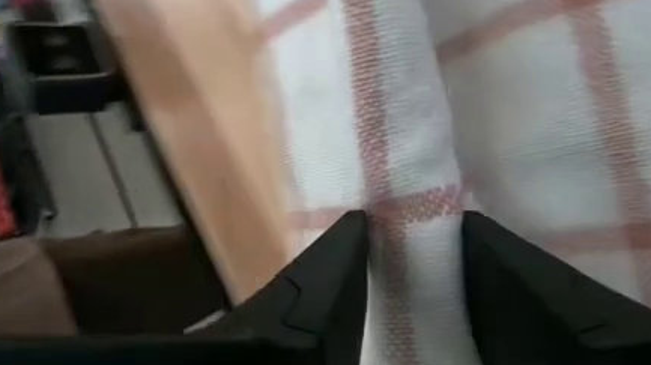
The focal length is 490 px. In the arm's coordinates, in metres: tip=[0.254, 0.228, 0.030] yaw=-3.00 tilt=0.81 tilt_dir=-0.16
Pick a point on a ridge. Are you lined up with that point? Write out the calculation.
Ridge: at (413, 254)
Going straight down, the gripper lands at: (421, 234)
Gap right in the image ~ 0.003 m
Gap up in the image ~ -0.002 m
Image right, in the arm's axes = (cos(yaw), sin(yaw)) = (cos(-3.00), sin(-3.00)) = (-0.990, -0.141)
Image up, in the arm's axes = (-sin(yaw), cos(yaw)) = (0.141, -0.990)
Move = gap right * image right + gap up * image up = 0.003 * (-0.990, -0.141) + (-0.002) * (0.141, -0.990) = (-0.003, 0.002) m
Target = tip + move = (0.254, 0.228) + (-0.003, 0.002) = (0.251, 0.230) m
Length of the move = sqrt((-0.003)**2 + 0.002**2) = 0.004 m
Lined up (within 0.02 m)? 0.004 < 0.02, so yes
